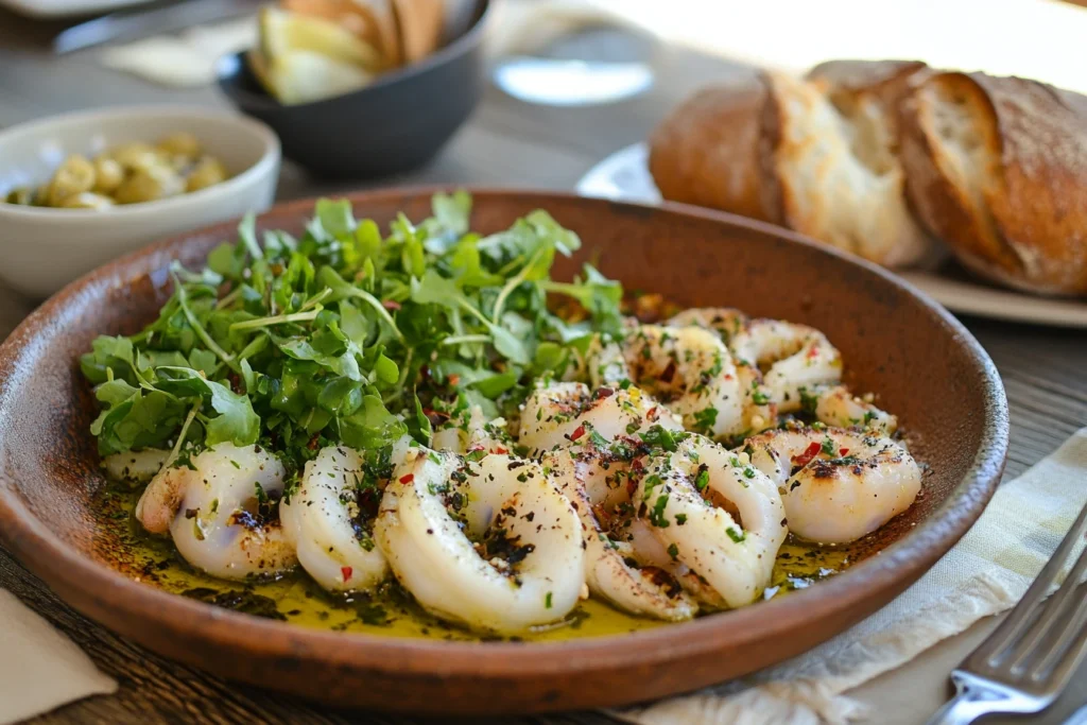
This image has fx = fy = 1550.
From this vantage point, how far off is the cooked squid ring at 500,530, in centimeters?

42.8 cm

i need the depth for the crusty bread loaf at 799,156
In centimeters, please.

58.7 cm

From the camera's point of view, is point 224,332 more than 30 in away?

No

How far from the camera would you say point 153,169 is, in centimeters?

59.6 cm

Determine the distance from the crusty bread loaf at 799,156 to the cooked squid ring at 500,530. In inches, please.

9.0 in

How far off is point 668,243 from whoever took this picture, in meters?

0.558 m

